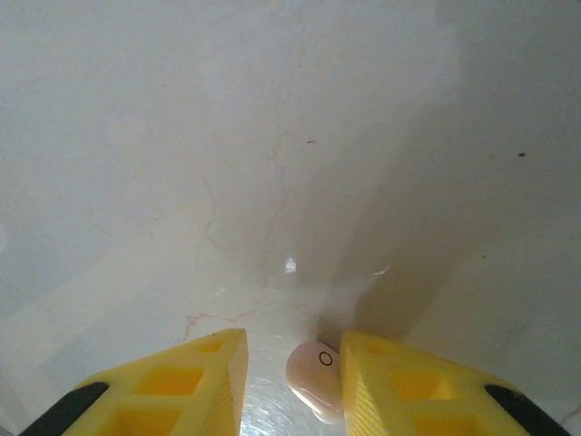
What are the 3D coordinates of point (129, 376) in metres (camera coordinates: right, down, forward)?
(-0.029, 0.030, 0.066)

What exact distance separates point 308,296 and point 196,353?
0.03 meters

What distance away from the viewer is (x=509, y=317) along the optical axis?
7.3cm

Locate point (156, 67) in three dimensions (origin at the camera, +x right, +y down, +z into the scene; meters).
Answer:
(-0.032, -0.036, 0.086)

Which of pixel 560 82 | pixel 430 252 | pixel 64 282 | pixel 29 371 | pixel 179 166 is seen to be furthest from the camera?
pixel 29 371

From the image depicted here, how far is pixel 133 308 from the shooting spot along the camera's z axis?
0.489ft

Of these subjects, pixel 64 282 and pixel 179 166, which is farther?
pixel 64 282

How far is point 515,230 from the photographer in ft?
0.21

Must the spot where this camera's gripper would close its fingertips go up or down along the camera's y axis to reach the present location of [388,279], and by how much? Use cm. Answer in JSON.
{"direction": "up", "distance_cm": 2.0}

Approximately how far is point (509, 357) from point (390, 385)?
3.3cm

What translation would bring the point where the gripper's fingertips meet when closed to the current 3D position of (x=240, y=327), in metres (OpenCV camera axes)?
(-0.018, 0.003, 0.025)

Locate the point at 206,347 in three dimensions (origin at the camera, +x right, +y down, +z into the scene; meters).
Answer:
(-0.018, 0.029, 0.079)

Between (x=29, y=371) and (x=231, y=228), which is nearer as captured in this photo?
(x=231, y=228)

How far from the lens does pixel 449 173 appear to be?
6.6 centimetres

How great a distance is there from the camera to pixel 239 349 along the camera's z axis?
0.270 ft

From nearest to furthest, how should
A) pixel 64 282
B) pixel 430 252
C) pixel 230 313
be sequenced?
1. pixel 430 252
2. pixel 230 313
3. pixel 64 282

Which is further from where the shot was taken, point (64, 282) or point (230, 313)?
point (64, 282)

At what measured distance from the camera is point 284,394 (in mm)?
125

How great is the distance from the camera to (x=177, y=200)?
10.5 cm

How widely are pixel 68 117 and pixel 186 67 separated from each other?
0.05 metres

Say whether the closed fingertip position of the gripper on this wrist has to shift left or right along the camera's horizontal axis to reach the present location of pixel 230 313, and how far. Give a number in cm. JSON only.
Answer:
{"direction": "left", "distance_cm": 2.1}

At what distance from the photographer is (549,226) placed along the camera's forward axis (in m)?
0.06

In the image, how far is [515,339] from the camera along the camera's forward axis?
0.246 ft

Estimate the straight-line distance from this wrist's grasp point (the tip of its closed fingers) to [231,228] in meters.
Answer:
0.04

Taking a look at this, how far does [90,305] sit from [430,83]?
173 millimetres

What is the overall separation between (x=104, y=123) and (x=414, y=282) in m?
0.10

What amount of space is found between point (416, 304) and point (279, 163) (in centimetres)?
4.6
